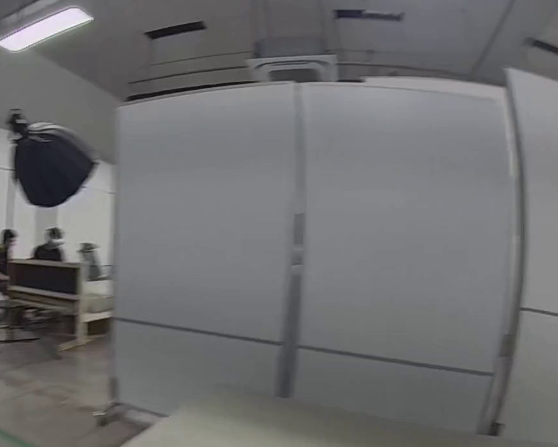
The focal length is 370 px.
Question: From this vantage point, how far off is the spot at (145, 374) in meters? Number only.
Answer: 1.71

Question: What's the distance between the spot at (145, 374) and the spot at (106, 55) in meters? Number only.
Answer: 7.92

Question: Is the spot at (149, 362) or the spot at (106, 55) the nearer one?
Answer: spot at (149, 362)

Question: Does the spot at (311, 121) lie farther from the camera than the spot at (210, 24)?
Answer: no

Question: Not the pixel distance, the real one: how far is the spot at (149, 362) from the spot at (311, 121) in meters? Number only.
Answer: 1.44

Question: How far is the spot at (336, 394) from me, looking through this camera in meters? Number only.
Answer: 1.55

Question: Work out how far the spot at (373, 398) is from the camera's viewpoint. Use meters. Number only.
Answer: 1.52

Question: What's the distance between the spot at (210, 24) and the spot at (336, 394) in meters? Number only.
Answer: 7.10

